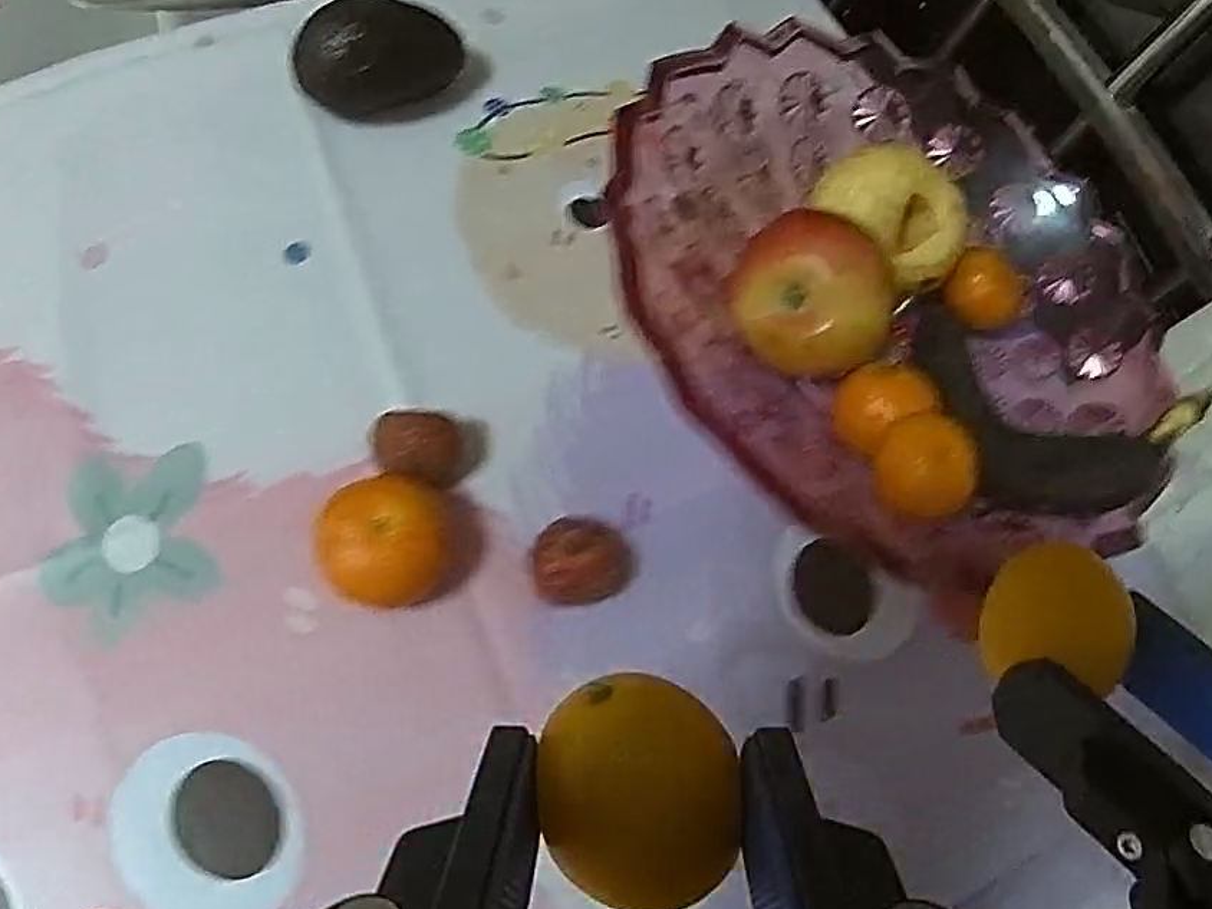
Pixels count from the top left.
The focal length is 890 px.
Which side of the orange at (379, 536), left or right in the camera view, faces away from the red apple?
Left.

Which side of the frame, right or left, would you cut away to lose the red apple while keeping the orange at (379, 536)?
Right.

To slip past the cartoon-print cloth at (43, 374) without contact, should the gripper travel along the left or right part of the frame?
Right.

Say the cartoon-print cloth at (43, 374) is blown rightward. Does it drift toward the middle or the edge of the image?
The middle.

